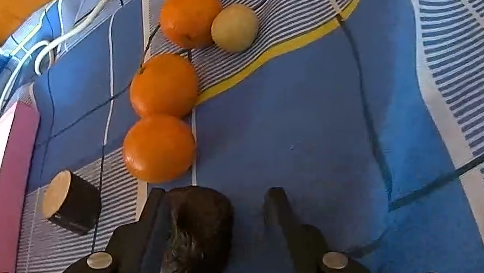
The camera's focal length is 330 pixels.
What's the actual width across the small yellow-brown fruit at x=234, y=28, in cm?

2.5 centimetres

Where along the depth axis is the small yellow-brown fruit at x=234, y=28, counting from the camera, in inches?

6.9 inches

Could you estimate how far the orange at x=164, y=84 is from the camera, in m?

0.174 metres

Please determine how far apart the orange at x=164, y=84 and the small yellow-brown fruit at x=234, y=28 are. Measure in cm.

4.8 centimetres

